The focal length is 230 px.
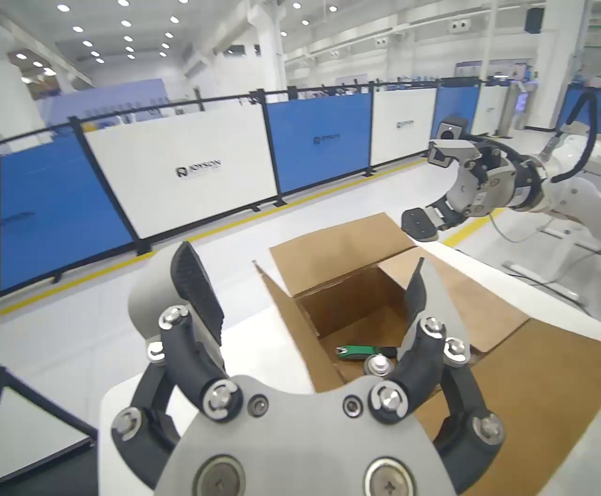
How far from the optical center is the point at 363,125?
2.856 meters

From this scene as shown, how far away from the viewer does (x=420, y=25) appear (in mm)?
4302

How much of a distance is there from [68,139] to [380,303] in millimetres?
2360

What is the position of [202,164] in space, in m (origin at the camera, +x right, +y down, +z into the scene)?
(-0.998, -0.803, 2.104)

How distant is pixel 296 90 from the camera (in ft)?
7.476

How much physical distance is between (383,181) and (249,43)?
4.927m

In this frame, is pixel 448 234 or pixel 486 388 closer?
pixel 486 388

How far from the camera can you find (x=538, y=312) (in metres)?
0.495

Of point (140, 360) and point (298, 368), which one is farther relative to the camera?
point (140, 360)

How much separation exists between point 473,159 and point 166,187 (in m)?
2.373

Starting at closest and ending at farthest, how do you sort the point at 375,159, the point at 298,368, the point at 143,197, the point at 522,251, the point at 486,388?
the point at 486,388 → the point at 298,368 → the point at 522,251 → the point at 143,197 → the point at 375,159

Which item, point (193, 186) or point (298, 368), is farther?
point (193, 186)

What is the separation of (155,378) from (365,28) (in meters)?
6.928

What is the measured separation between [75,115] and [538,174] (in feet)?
8.138

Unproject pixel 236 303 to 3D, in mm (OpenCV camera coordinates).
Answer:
(-472, 375, 1510)

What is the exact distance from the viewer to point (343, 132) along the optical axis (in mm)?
2754

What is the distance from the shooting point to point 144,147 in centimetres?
180.5

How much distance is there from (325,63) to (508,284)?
23.110 feet

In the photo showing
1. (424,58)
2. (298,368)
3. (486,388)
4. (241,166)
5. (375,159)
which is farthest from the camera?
(424,58)

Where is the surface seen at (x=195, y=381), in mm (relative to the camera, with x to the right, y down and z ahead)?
(-31, 37, 61)

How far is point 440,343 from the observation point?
0.246 ft

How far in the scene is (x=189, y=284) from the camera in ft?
0.287

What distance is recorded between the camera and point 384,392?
0.187 feet
